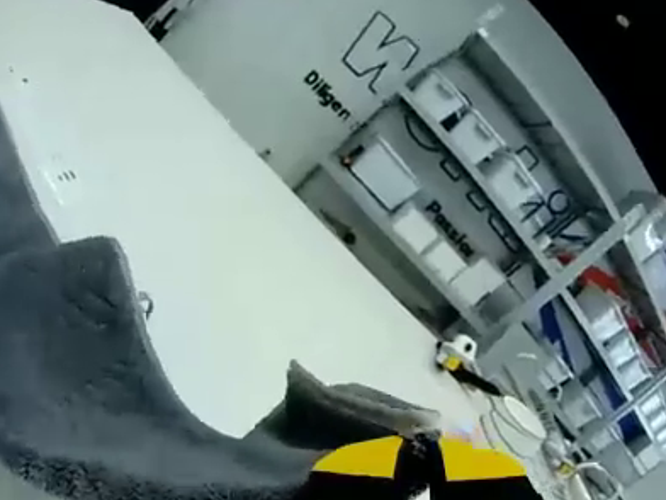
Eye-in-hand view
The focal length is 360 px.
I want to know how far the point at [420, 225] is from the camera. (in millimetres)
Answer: 2013 mm
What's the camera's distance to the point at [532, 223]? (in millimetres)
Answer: 2439 mm
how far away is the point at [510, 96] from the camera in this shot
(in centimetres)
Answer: 199.3 cm
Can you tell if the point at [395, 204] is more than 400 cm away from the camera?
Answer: No
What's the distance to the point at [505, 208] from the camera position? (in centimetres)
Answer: 179.1 cm
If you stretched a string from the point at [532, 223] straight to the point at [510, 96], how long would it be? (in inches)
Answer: 39.9 in
